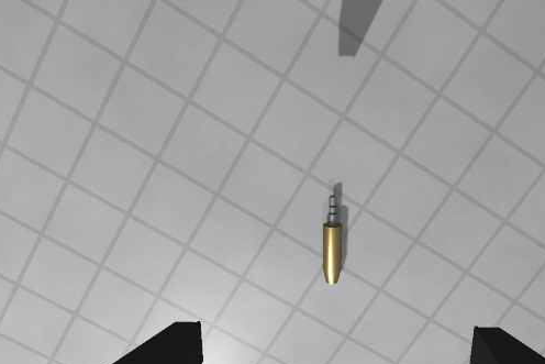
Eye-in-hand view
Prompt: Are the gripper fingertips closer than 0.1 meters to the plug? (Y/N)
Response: Y.

